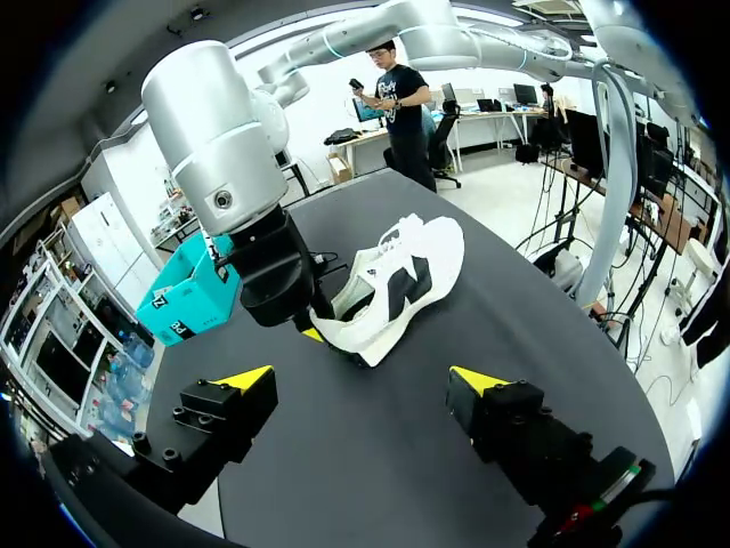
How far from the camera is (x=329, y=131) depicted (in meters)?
2.733

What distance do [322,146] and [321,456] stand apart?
130.16 inches

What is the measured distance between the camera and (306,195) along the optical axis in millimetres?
3120

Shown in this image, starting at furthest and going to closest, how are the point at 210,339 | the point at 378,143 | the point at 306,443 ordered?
1. the point at 378,143
2. the point at 210,339
3. the point at 306,443

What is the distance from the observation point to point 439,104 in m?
2.562

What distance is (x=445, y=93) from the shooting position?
2.314 meters

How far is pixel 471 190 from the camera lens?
7.588ft

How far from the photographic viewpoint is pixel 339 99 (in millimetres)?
2492

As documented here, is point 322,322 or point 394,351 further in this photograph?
point 394,351

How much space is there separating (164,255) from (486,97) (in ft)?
18.667

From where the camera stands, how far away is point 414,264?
1.108 ft

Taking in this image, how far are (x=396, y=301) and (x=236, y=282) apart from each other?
545 millimetres

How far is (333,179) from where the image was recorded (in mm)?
2933

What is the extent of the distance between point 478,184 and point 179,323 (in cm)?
287.3

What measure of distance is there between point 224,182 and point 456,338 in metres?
0.357

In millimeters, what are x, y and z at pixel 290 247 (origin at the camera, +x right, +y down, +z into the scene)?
(-68, -31, 218)

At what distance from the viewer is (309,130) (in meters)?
2.665

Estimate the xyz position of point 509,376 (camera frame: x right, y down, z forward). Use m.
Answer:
(0.201, 0.132, 0.268)

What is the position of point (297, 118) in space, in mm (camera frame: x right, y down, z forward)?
(-849, -2086, 2521)

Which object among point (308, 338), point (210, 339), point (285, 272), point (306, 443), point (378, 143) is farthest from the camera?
point (378, 143)

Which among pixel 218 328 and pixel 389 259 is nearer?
pixel 389 259

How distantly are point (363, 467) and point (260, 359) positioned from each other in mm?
287
